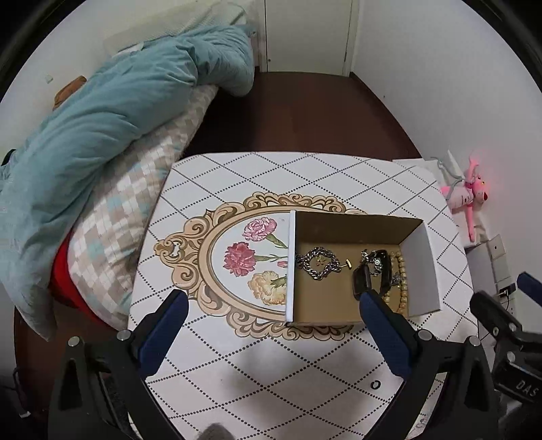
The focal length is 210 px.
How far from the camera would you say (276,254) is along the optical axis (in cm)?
27.6

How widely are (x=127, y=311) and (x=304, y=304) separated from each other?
276 mm

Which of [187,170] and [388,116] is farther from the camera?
[388,116]

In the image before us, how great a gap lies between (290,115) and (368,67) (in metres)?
0.989

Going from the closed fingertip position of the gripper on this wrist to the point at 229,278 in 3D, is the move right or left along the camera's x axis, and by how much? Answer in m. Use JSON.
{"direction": "left", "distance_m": 0.057}

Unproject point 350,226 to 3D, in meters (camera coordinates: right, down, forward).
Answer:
(0.095, -0.004, 0.244)

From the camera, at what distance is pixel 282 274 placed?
26.2 cm

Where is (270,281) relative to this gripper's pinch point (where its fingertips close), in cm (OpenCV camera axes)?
(-0.3, 3.1, 12.7)

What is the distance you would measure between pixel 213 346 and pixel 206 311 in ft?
0.148

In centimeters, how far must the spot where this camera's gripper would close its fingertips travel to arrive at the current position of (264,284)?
13.0

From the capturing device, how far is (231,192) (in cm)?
32.6

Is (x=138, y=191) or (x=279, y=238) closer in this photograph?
(x=279, y=238)

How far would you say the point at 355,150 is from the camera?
1040mm

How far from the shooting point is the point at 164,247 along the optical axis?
280 mm

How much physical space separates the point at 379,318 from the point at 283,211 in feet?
0.780

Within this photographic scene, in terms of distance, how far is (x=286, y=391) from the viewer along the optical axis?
190 mm

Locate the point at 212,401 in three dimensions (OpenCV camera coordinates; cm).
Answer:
(-7.4, 20.9, 18.0)

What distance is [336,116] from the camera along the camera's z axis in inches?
47.49

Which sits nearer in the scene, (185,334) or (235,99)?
(185,334)

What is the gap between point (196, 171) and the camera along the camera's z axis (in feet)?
1.160

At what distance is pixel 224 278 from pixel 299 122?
118.2cm

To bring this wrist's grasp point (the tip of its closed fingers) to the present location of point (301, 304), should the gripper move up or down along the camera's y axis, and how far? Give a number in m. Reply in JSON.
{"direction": "down", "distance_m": 0.057}

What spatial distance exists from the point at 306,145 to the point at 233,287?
983mm

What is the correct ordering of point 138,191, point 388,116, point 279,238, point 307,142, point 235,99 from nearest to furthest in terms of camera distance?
point 279,238 → point 138,191 → point 307,142 → point 388,116 → point 235,99

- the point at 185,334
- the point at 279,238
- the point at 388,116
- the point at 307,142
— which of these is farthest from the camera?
the point at 388,116

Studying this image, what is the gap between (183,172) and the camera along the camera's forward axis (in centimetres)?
35.4

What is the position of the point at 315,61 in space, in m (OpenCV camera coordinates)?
(0.419, -1.679, 1.540)
